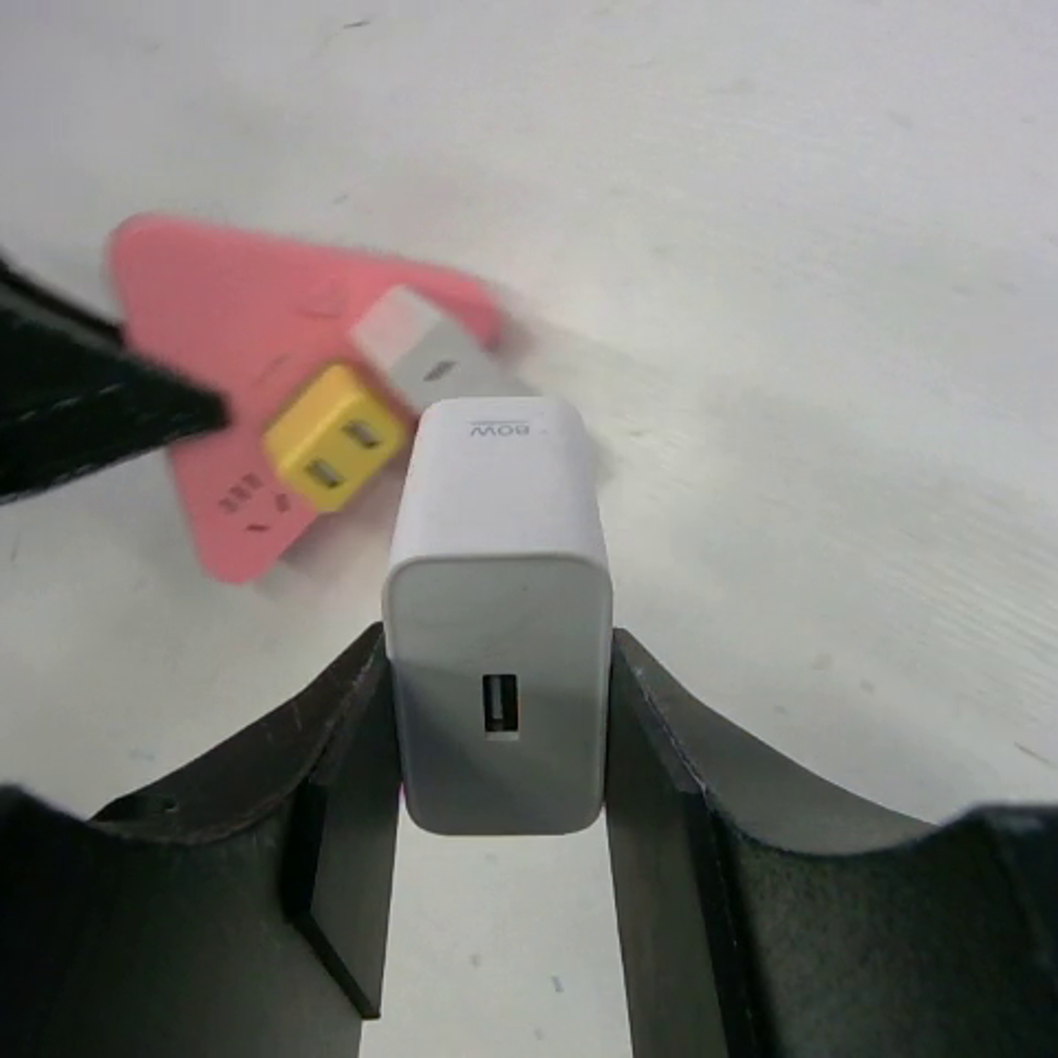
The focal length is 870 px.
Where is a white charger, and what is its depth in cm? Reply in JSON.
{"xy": [497, 600], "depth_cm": 11.7}
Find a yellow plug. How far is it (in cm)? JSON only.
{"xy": [333, 435], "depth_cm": 28.2}
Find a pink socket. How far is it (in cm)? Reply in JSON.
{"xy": [241, 309], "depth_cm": 29.1}
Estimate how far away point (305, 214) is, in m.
0.40
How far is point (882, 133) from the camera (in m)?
0.29
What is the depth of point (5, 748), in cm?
43.2
